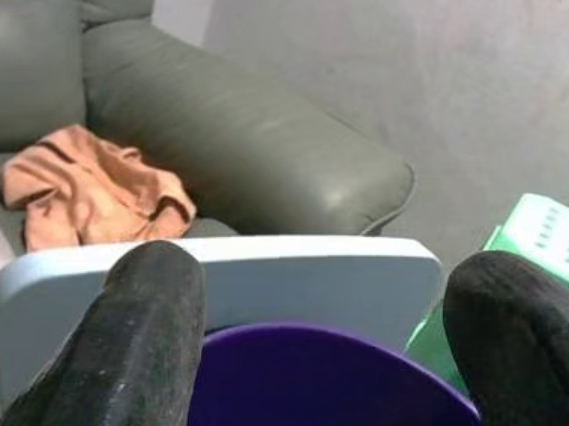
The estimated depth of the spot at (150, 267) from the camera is 9 centimetres.
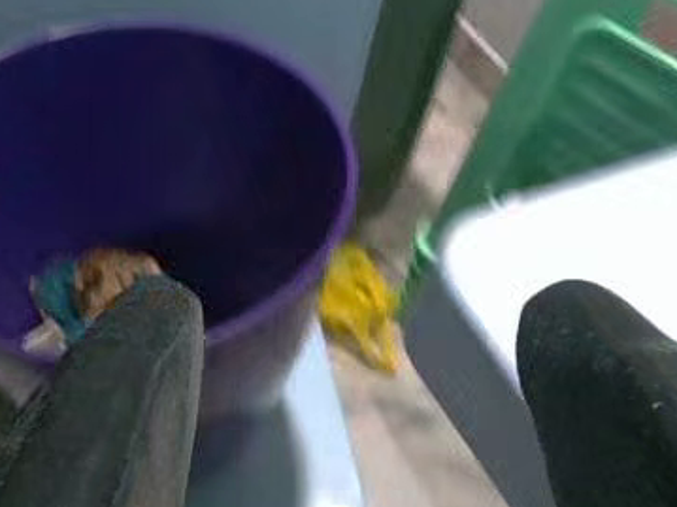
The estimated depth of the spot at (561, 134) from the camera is 78 centimetres.
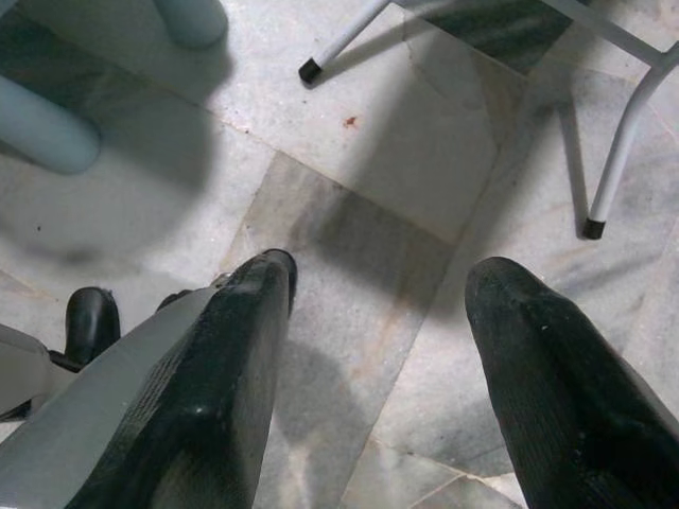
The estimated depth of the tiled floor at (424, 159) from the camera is 66 centimetres.
